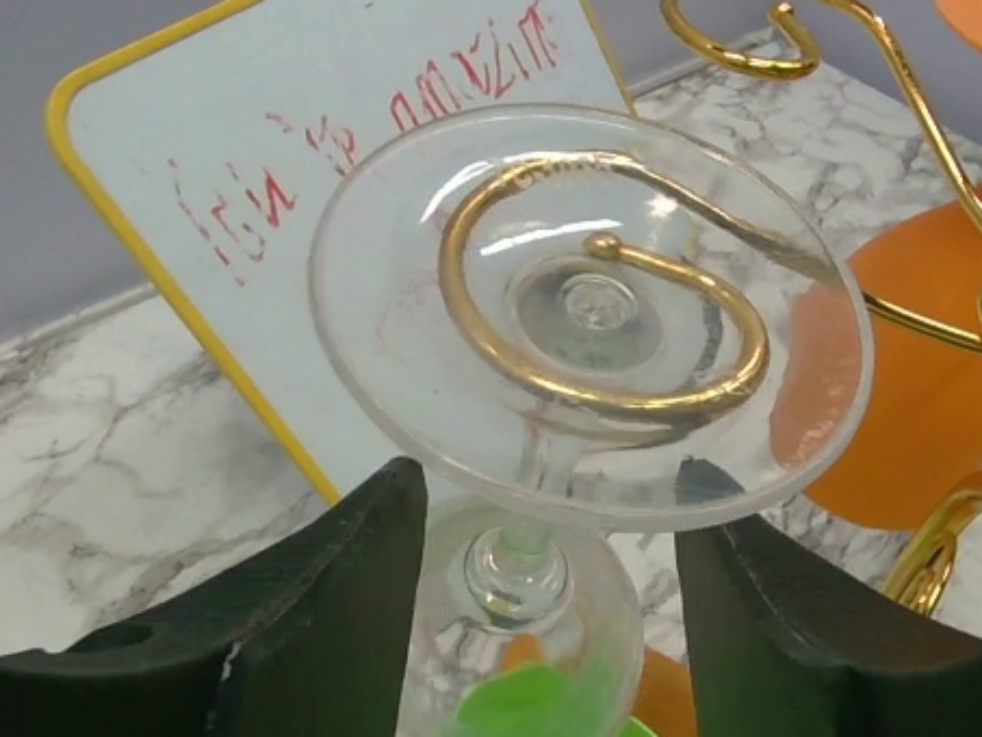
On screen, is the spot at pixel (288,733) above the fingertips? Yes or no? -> no
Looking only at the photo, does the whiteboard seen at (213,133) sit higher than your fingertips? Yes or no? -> yes
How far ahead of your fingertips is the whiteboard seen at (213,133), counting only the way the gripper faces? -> ~21.7 cm
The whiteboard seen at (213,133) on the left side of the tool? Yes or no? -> yes
